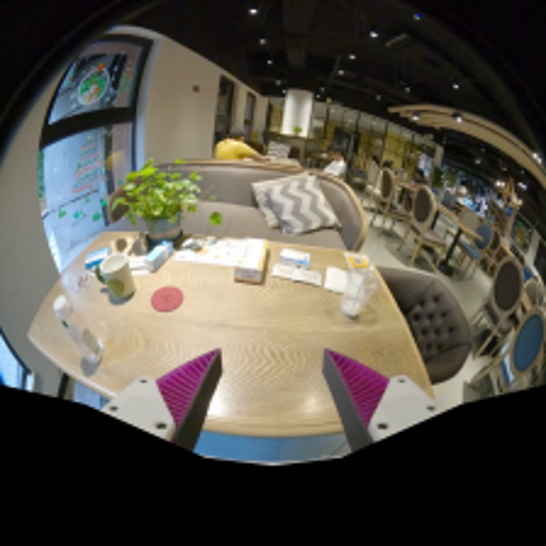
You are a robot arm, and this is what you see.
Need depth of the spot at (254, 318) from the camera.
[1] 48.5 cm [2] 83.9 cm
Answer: [1]
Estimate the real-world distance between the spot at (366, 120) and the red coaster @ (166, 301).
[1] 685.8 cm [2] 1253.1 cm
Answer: [1]
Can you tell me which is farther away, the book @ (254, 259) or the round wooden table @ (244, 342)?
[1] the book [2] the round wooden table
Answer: [1]
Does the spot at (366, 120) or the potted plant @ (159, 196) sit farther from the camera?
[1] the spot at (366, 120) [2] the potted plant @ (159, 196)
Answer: [1]
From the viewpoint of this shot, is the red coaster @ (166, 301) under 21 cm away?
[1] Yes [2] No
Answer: [2]
